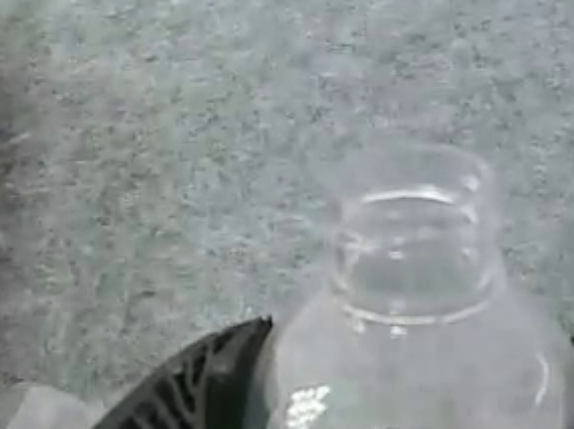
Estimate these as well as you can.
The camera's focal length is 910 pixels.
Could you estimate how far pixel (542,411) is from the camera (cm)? 11.1 cm
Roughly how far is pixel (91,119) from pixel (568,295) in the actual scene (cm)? 18.7 cm
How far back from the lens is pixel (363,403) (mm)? 116 mm
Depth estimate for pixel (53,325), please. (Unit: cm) 29.1 cm
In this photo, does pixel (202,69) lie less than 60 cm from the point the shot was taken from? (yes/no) yes
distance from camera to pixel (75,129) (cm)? 34.5 cm
